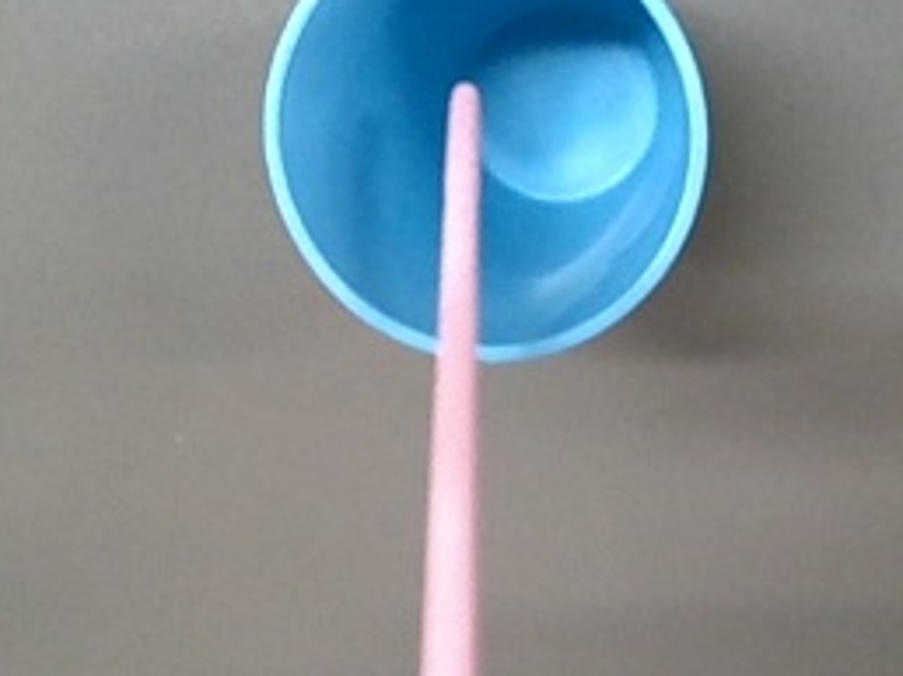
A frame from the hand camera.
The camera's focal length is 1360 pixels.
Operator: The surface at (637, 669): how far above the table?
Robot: roughly 0.0 centimeters
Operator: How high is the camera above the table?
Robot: roughly 33.6 centimeters
